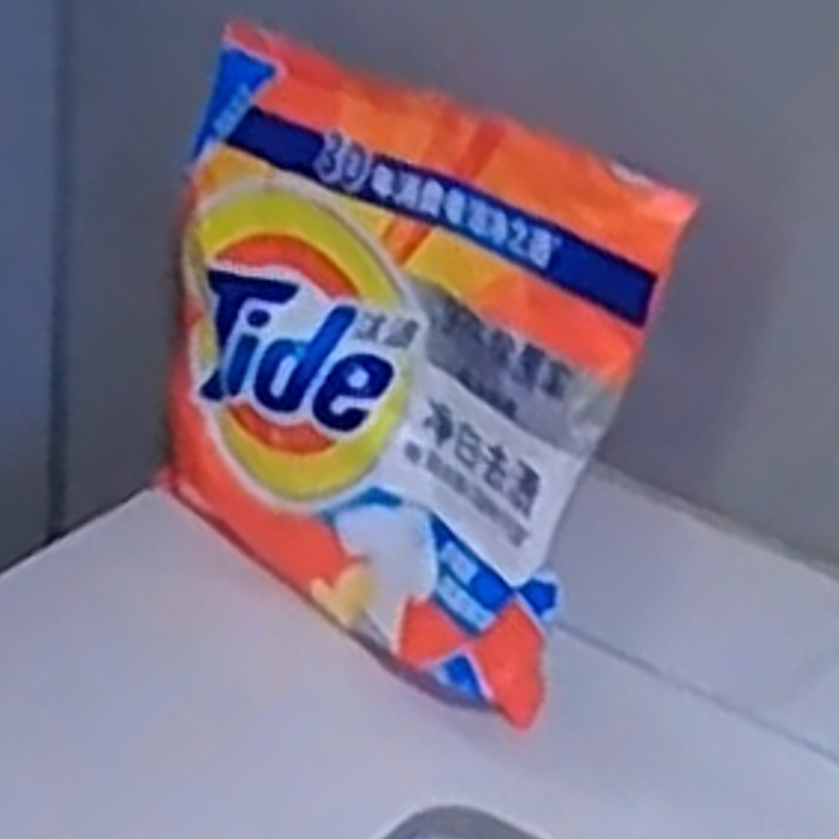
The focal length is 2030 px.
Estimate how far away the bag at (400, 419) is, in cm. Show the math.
Endpoints: (488, 111), (334, 622)
True span ≈ 17.6 cm
Apparent span = √((488 - 334)² + (622 - 111)²) = 534 px
Distance from the camera = focal length · true span / apparent span = 2030 · 17.6 / 534 = 66.9 cm
